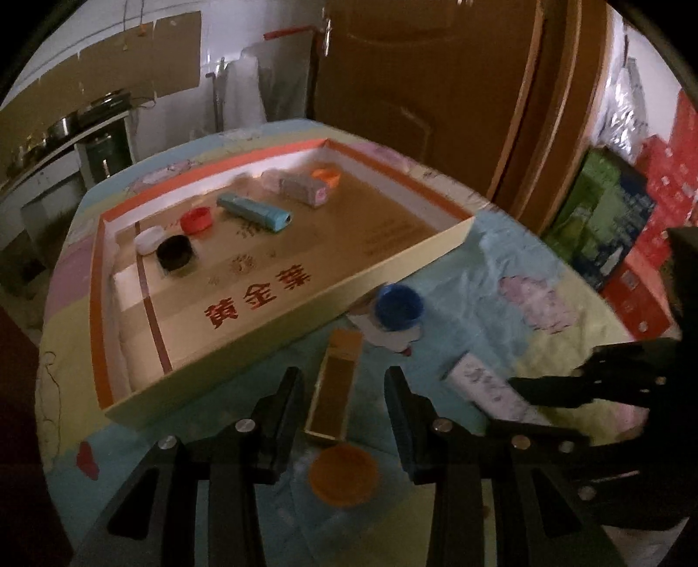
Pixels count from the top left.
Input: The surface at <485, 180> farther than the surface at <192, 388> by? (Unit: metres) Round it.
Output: 0.41 meters
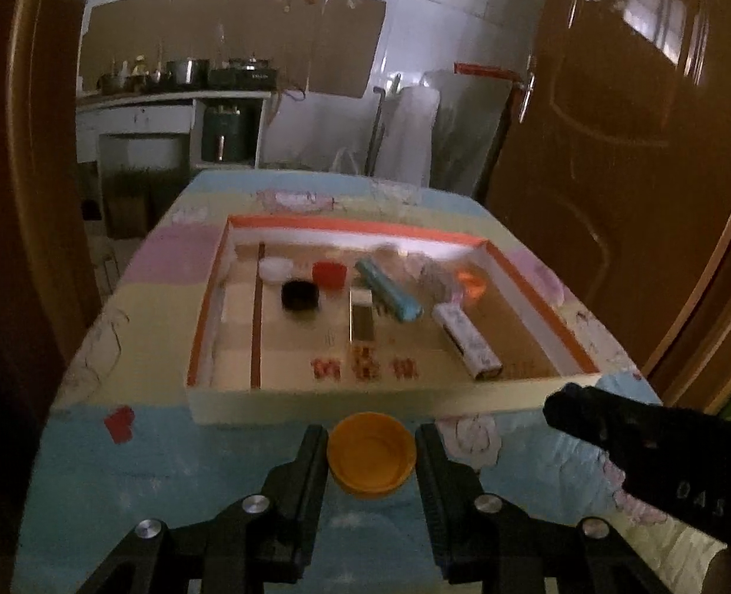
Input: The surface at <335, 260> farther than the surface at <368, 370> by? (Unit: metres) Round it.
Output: 0.11 meters
